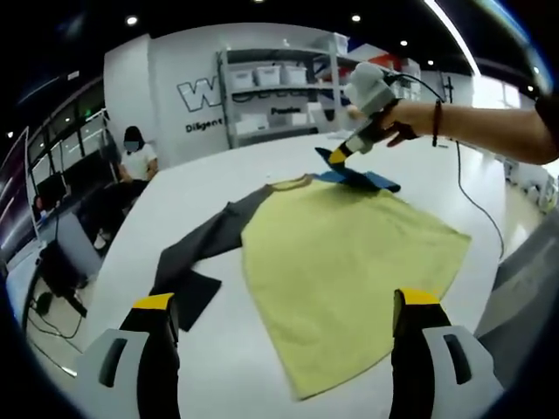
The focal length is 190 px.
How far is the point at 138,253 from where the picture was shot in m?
0.292

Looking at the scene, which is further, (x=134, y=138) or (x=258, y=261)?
(x=134, y=138)

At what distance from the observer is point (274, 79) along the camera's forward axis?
1.837 metres

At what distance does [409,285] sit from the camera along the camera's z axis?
7.28 inches

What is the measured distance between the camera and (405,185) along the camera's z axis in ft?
1.410

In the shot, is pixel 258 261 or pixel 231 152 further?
pixel 231 152

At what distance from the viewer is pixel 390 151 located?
736 millimetres

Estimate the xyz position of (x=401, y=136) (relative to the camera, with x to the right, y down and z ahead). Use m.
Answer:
(0.201, -0.123, 0.252)

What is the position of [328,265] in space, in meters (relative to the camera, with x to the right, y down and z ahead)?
(0.062, 0.078, 0.241)

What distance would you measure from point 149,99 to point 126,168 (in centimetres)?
92.6

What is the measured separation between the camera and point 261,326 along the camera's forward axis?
175mm

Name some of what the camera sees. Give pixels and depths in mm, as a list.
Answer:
- shelving (279, 87): 1878 mm
- garment (349, 262): 240 mm
- white table (262, 367): 133 mm

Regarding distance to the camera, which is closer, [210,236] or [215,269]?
[215,269]

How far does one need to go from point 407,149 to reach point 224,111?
2376mm

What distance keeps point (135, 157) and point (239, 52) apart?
1.716 meters

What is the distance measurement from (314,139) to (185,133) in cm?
201.5

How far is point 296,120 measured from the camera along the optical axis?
2.318 m

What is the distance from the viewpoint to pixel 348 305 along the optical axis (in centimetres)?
18.3
